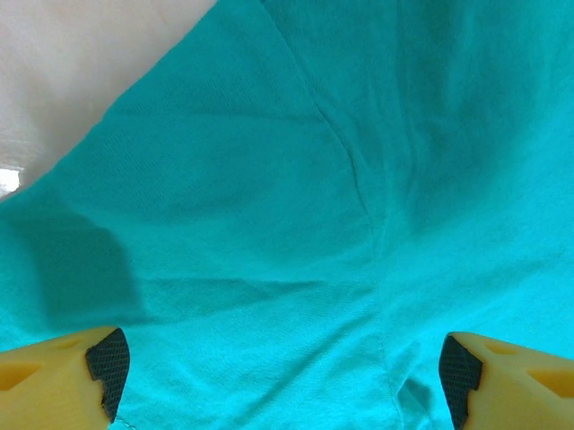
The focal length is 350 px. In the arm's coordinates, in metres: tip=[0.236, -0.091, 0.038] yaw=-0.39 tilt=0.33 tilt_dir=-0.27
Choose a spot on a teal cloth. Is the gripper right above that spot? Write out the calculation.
Teal cloth: at (329, 188)
Spot straight below the gripper: (258, 292)
Offset right in the picture: about 0.024 m
Offset up in the picture: about 0.035 m
Picture right, in the arm's axes = (cos(yaw), sin(yaw)) = (cos(-0.39), sin(-0.39)) = (0.925, -0.380)
Picture up, in the arm's axes = (-sin(yaw), cos(yaw)) = (0.380, 0.925)
Move = offset right * picture right + offset up * picture up = 0.024 * (0.925, -0.380) + 0.035 * (0.380, 0.925) = (0.036, 0.023) m
New position = tip + move = (0.236, -0.091) + (0.036, 0.023) = (0.272, -0.068) m
Length of the move = sqrt(0.036^2 + 0.023^2) = 0.043 m
Lined up (within 0.02 m)? 0.043 >= 0.02, so no
